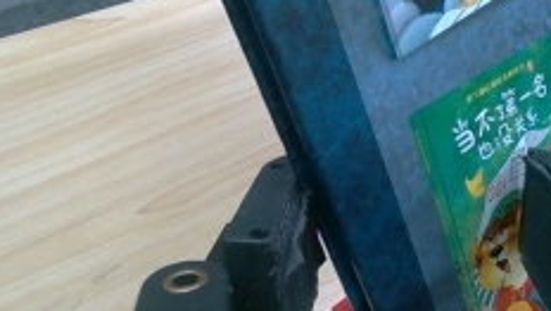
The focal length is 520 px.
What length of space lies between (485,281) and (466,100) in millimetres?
35

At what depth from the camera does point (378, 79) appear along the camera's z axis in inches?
3.14

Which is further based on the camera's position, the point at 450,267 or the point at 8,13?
the point at 8,13

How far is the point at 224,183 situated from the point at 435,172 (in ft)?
0.768

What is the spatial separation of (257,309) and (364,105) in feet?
0.112

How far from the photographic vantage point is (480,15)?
3.36 inches

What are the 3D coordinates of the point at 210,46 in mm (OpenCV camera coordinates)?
(-45, -79, 389)

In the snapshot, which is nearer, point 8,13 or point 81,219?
point 81,219

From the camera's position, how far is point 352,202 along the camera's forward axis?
80 mm

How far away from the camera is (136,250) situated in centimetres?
28.7

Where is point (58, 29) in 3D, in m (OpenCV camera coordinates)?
(-0.152, -0.090, 0.401)

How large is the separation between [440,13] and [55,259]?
0.844 feet

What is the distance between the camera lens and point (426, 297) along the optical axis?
0.287ft

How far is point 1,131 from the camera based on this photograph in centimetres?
34.1

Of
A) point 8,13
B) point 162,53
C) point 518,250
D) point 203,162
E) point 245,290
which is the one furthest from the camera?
point 8,13

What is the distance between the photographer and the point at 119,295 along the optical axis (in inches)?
10.68

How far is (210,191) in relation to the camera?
309 millimetres

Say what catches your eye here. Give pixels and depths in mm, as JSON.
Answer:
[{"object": "printed cover", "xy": [421, 233], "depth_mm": 85}]
